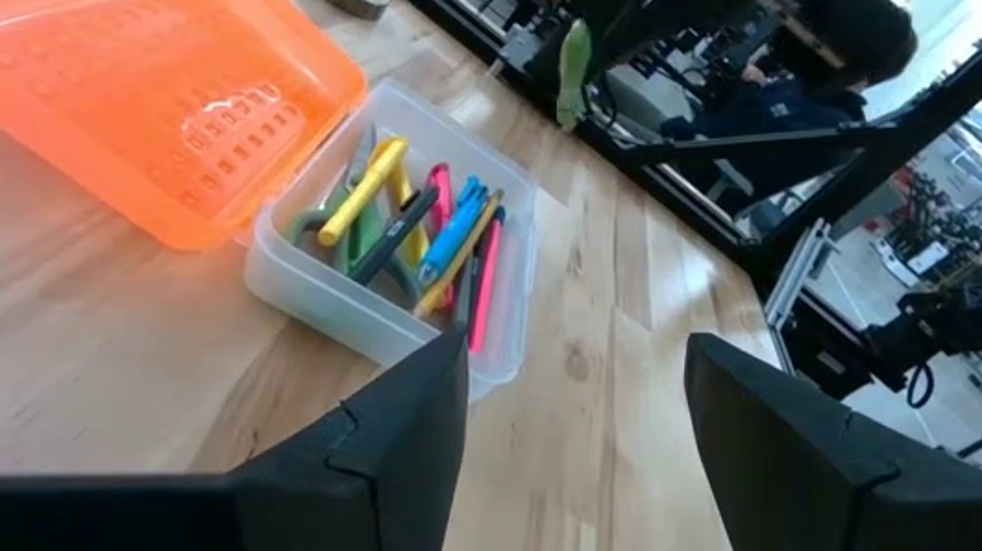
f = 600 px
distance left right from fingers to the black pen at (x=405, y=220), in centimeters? 8.0 cm to the left, approximately.
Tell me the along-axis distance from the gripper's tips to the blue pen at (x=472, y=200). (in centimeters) 28.2 cm more.
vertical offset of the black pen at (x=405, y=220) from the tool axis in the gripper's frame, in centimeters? It's 3.6 cm down.
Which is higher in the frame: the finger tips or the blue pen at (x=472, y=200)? The blue pen at (x=472, y=200) is higher in the frame.
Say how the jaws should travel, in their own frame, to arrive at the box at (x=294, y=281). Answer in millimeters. The hand-frame displacement from the fingertips to the box at (x=294, y=281) is 106 mm to the left, 35 mm down and 128 mm forward.
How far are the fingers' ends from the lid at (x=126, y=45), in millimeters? 309 mm away.
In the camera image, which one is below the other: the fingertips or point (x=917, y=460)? In the camera image, point (x=917, y=460) is below the fingertips.
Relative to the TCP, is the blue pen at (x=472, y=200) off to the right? Nope
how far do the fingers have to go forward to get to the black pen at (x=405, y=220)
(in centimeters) That'd be 22.1 cm.
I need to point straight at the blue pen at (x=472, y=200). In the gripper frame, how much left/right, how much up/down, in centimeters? The gripper should go 4.9 cm to the left and 4.0 cm down.
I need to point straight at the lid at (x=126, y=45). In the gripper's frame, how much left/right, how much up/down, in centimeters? In the gripper's frame, pointing the fingers straight at the lid at (x=126, y=45) calls for a shift of 21.2 cm to the left and 5.6 cm up.
